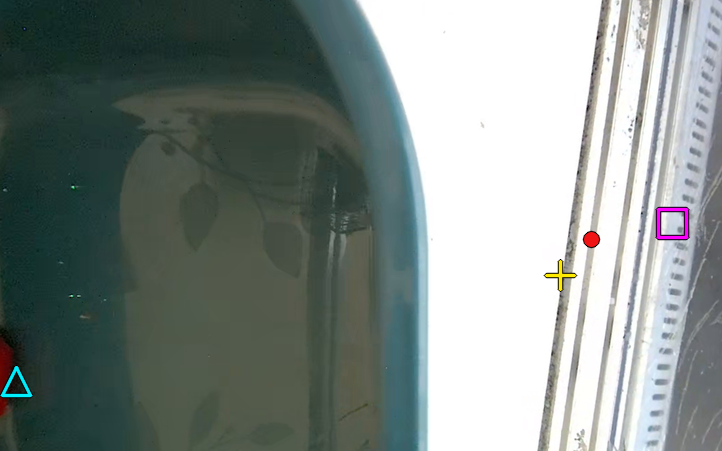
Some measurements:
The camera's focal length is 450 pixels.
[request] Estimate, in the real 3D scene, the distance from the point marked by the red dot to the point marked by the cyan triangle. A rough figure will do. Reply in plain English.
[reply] About 30 cm apart.
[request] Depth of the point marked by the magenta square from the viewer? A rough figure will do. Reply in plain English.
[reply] Close to 31 cm.
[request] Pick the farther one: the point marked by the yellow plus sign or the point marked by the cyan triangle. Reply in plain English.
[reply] The point marked by the yellow plus sign, it's more distant.
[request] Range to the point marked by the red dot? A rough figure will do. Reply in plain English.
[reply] Estimated at 29 cm.
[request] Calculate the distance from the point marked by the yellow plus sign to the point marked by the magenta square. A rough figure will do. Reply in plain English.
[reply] Best guess: 11 cm.
